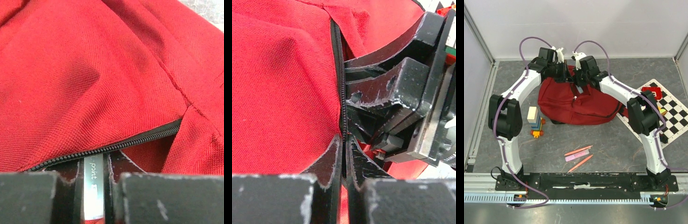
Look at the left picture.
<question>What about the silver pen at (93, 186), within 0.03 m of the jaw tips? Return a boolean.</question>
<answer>False</answer>
